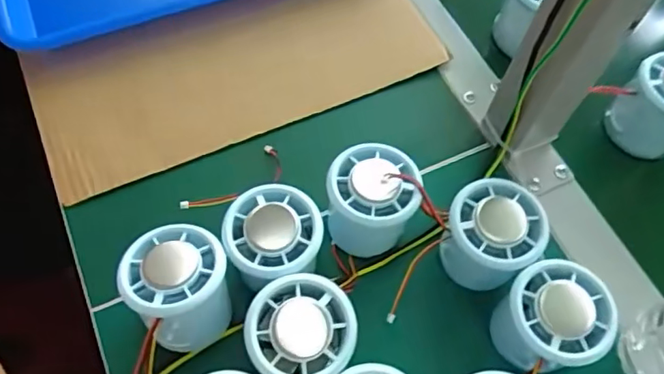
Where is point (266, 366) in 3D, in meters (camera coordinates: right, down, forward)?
(-0.033, 0.090, 0.278)

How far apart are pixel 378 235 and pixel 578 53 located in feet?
0.526

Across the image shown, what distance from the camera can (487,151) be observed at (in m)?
0.405

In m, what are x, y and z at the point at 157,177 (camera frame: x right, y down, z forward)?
(-0.124, -0.007, 0.390)

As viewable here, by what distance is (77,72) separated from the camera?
0.423m

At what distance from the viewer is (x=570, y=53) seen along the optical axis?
11.86 inches

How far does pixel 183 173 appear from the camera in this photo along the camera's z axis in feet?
1.296

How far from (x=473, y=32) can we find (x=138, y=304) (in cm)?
35.0

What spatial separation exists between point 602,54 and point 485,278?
15.0 cm

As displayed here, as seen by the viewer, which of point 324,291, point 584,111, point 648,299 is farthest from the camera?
point 584,111

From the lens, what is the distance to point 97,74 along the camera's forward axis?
1.399 feet

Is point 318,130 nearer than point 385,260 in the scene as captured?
No

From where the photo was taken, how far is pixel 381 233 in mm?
360

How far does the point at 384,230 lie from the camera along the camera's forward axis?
14.14 inches

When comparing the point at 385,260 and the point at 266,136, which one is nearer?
the point at 385,260

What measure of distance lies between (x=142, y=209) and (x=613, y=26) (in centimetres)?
31.8

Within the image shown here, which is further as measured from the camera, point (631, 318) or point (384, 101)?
point (384, 101)

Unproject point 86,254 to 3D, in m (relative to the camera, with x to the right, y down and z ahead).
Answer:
(-0.176, 0.048, 0.393)

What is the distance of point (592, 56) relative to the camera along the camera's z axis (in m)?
0.309

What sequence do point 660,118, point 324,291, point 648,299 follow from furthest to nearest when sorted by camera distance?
point 660,118 > point 648,299 > point 324,291

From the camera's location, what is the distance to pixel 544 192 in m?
0.395

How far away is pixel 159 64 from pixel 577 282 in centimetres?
33.8

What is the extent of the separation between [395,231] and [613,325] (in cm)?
13.5
